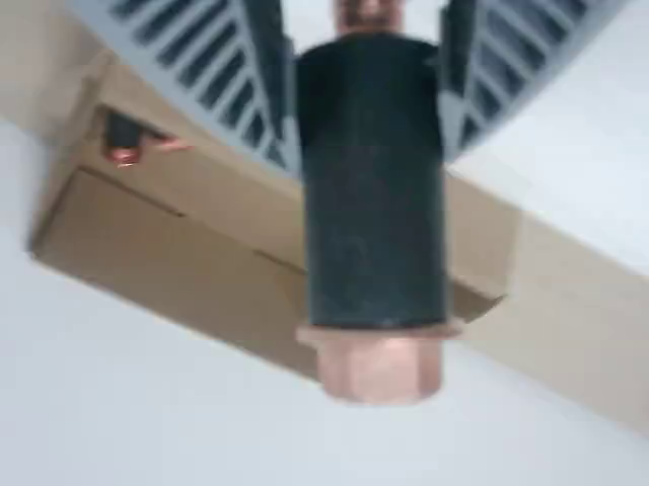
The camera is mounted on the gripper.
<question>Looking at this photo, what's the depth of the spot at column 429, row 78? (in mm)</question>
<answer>116 millimetres</answer>
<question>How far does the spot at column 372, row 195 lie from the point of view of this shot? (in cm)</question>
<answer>11.2 centimetres</answer>
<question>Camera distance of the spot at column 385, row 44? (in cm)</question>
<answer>11.1 centimetres</answer>
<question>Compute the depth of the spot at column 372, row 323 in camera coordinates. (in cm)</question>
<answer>11.2 centimetres</answer>
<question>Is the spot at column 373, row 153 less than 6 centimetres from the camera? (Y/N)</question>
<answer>N</answer>
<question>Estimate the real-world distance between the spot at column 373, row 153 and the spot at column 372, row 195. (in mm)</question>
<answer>10 millimetres</answer>
